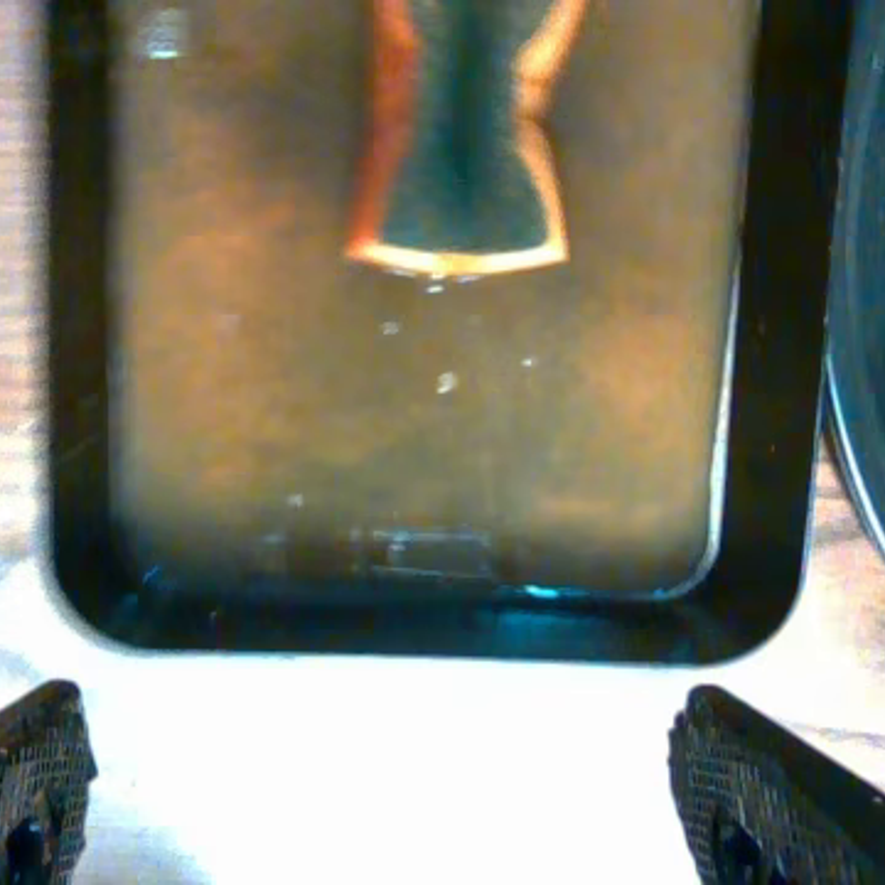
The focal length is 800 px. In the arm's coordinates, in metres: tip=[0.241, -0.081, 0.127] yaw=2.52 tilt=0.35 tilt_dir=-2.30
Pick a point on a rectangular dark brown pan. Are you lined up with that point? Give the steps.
Rectangular dark brown pan: pixel (458, 601)
Spot straight below the gripper: (357, 510)
Offset right in the picture ≈ 0.031 m
Offset up in the picture ≈ -0.027 m
Picture right, in the arm's axes = (cos(yaw), sin(yaw)) = (cos(2.52), sin(2.52)) = (-0.813, 0.582)
Picture up, in the arm's axes = (-sin(yaw), cos(yaw)) = (-0.582, -0.813)
Move = offset right · picture right + offset up · picture up = 0.031 · (-0.813, 0.582) + (-0.027) · (-0.582, -0.813) = (-0.009, 0.040) m
New position = tip + move = (0.241, -0.081) + (-0.009, 0.040) = (0.232, -0.041) m
Length of the move = √((-0.009)² + 0.040²) = 0.041 m
Lined up (within 0.02 m)? 0.041 ≥ 0.02, so no
